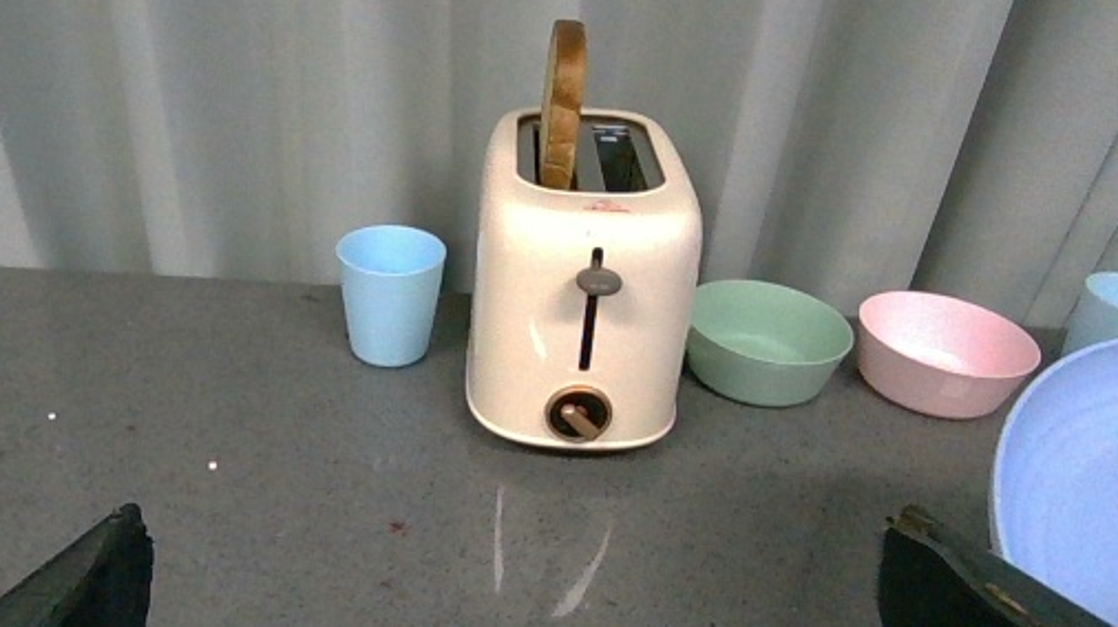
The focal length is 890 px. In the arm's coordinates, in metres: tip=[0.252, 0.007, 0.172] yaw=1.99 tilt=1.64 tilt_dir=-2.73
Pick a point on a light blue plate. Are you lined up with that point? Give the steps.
Light blue plate: at (1063, 500)
Going straight down, the gripper lands: below the picture
Error right in the picture ≈ 0.220 m
Error up in the picture ≈ 0.172 m
Picture right, in the arm's axes = (cos(yaw), sin(yaw)) = (cos(1.99), sin(1.99)) = (-0.407, 0.913)
Picture up, in the arm's axes = (-sin(yaw), cos(yaw)) = (-0.913, -0.407)
Move = error right × picture right + error up × picture up = 0.220 × (-0.407, 0.913) + 0.172 × (-0.913, -0.407) = (-0.247, 0.131) m
New position = tip + move = (0.252, 0.007) + (-0.247, 0.131) = (0.005, 0.138) m
Distance to move = √((-0.247)² + 0.131²) = 0.280 m
Lined up (within 0.02 m)? 0.280 ≥ 0.02, so no
